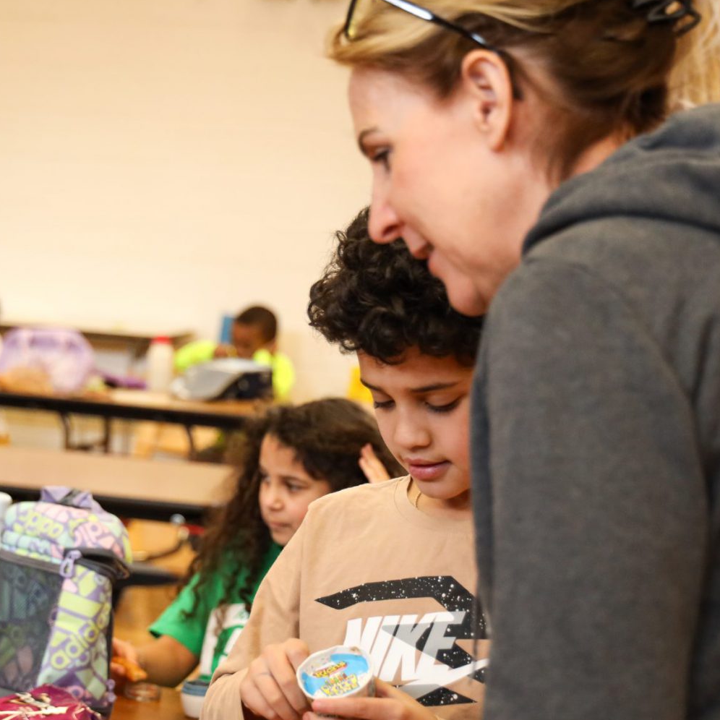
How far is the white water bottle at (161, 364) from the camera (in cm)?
812.5
